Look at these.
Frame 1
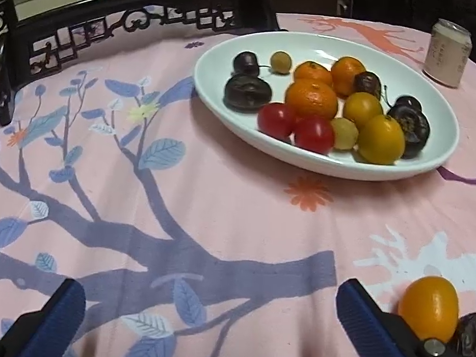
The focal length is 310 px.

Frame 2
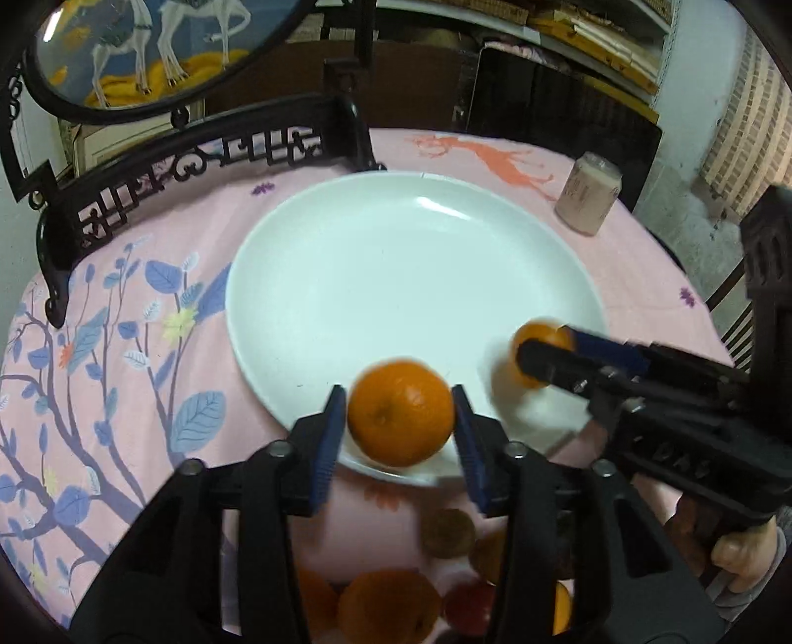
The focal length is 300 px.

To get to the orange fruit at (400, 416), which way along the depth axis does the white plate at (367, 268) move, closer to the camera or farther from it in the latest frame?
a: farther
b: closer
b
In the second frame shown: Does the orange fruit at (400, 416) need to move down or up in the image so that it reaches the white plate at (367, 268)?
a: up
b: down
a
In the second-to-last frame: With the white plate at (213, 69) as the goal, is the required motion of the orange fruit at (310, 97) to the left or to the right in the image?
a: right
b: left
b
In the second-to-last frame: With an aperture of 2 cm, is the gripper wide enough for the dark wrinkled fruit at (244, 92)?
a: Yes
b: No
b
